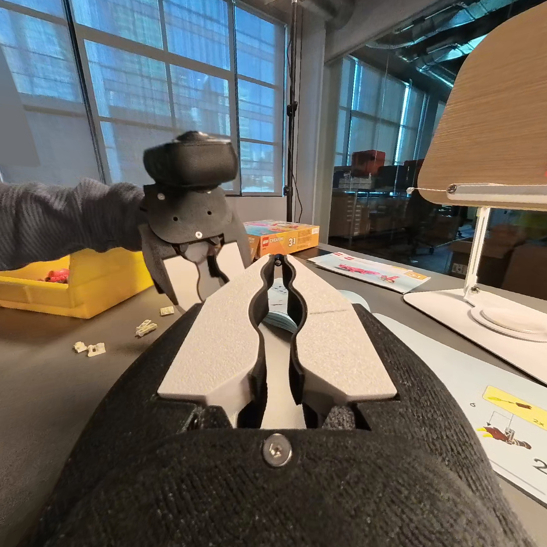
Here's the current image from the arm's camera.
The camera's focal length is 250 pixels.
In this image, which is closer: the spot at pixel (383, 219) or the spot at pixel (124, 134)?
[A] the spot at pixel (383, 219)
[B] the spot at pixel (124, 134)
B
10 metres: is the spot at pixel (400, 204) farther than that from the camera?
[A] No
[B] Yes
A
Need to know if the spot at pixel (511, 46) is further from the camera than the spot at pixel (314, 78).
[A] Yes
[B] No
B
